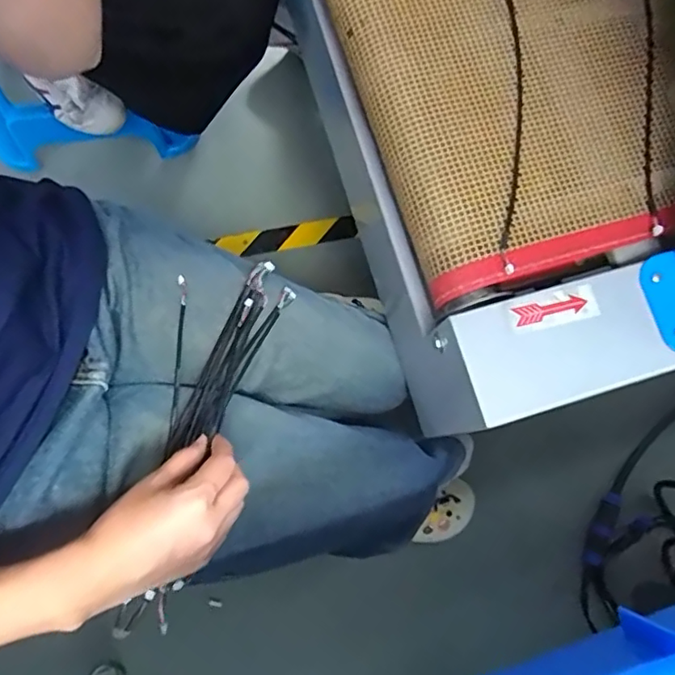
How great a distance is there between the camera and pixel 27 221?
0.425 meters

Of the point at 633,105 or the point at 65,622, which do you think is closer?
the point at 65,622

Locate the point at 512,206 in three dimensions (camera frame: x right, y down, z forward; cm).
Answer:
(14.0, -10.4, 45.0)

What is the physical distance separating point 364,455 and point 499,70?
0.354m

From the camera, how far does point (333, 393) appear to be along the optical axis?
0.563m

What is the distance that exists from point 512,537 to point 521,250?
62.1 centimetres

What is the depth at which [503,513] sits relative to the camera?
923mm

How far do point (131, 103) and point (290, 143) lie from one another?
14.52 inches

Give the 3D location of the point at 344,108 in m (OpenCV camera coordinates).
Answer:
(0.007, -0.220, 0.546)

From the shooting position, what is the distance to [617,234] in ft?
1.480

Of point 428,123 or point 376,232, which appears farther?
point 376,232

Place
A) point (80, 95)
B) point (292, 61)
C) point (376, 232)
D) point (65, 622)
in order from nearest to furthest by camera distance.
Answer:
point (65, 622) < point (376, 232) < point (80, 95) < point (292, 61)

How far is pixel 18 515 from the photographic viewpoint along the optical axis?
0.394m

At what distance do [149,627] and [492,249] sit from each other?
0.828 meters

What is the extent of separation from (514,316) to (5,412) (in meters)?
0.365

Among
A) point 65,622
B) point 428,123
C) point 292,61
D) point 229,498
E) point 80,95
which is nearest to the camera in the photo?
point 65,622

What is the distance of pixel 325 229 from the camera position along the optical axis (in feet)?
3.424

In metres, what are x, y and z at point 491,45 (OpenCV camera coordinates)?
(0.131, -0.248, 0.481)

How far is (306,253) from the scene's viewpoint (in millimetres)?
1027

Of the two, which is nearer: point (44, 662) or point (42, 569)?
point (42, 569)

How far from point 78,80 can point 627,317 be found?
80.4cm

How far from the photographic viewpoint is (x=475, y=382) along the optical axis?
0.406 meters

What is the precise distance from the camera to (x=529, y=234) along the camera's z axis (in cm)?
44.7
